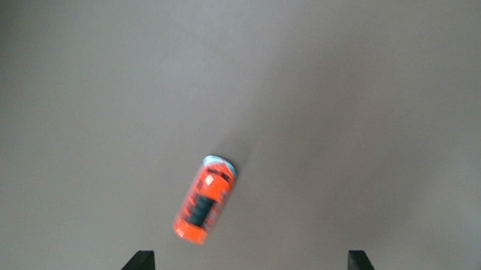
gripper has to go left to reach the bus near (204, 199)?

Yes

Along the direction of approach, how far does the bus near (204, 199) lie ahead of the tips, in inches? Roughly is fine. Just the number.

12

